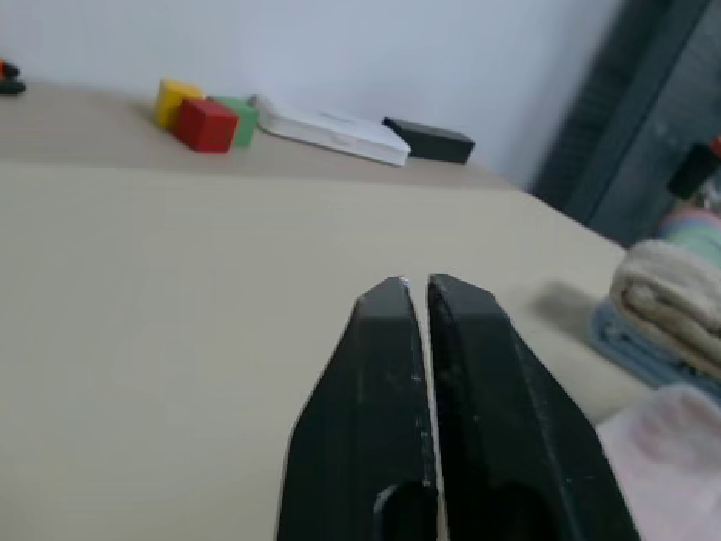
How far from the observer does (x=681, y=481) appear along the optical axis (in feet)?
1.148

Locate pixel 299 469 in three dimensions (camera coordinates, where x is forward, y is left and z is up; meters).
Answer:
(0.063, 0.006, -0.020)

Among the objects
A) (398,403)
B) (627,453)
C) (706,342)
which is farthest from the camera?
(706,342)

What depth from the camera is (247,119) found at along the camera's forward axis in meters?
0.618

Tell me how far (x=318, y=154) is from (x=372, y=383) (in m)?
0.671

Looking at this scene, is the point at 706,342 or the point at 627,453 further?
the point at 706,342

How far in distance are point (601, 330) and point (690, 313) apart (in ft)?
0.224

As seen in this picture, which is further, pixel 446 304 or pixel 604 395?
pixel 604 395

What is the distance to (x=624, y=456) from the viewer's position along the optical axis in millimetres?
349

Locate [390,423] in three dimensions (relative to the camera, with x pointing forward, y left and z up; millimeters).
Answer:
(64, -3, -16)

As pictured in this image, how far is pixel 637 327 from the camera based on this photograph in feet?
1.571

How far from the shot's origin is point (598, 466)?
6.3cm

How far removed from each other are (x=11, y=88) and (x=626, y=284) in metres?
0.550

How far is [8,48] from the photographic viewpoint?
1.830 feet

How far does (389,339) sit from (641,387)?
0.458 m

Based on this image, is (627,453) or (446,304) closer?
(446,304)

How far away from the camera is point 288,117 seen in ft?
2.318

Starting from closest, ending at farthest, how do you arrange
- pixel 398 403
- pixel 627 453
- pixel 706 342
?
pixel 398 403
pixel 627 453
pixel 706 342

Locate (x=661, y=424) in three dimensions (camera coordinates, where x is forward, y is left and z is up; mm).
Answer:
(399, -198, -101)

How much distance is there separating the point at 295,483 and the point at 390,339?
0.87 inches

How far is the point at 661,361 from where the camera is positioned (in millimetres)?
479

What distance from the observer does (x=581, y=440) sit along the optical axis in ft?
0.214
